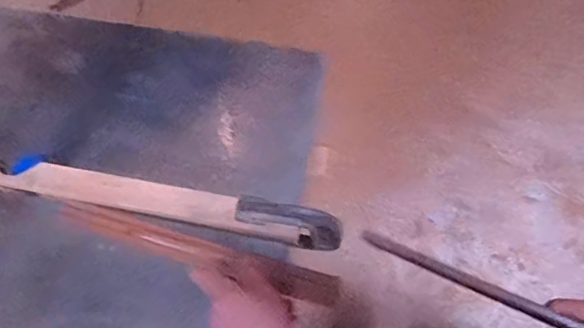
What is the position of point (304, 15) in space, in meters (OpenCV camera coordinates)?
(0.046, -0.553, 1.765)

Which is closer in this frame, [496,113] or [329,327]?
[329,327]

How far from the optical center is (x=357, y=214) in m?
1.333

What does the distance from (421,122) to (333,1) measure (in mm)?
572

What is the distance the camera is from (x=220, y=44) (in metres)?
0.641

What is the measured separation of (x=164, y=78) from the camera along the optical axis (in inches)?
24.58

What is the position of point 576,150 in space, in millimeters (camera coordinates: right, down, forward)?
(820, -40, 1365)

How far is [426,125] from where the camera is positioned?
145.1cm

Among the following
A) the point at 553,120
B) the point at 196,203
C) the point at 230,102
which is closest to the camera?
the point at 196,203

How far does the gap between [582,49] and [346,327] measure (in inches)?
41.75

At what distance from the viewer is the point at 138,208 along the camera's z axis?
51.7cm

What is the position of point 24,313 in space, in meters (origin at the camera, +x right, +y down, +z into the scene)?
(-0.304, 0.170, 0.538)

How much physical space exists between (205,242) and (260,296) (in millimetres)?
112

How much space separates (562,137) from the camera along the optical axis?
4.521ft

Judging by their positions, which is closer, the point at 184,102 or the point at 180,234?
the point at 180,234

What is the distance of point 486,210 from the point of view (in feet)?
4.378

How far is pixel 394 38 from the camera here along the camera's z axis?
1.551 meters

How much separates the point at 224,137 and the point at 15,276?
291 mm

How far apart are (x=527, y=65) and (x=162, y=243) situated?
1306 millimetres

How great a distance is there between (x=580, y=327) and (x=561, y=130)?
1.177 metres

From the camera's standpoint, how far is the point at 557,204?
4.368 ft

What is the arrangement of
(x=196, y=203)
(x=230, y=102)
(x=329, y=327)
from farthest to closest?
(x=329, y=327)
(x=230, y=102)
(x=196, y=203)
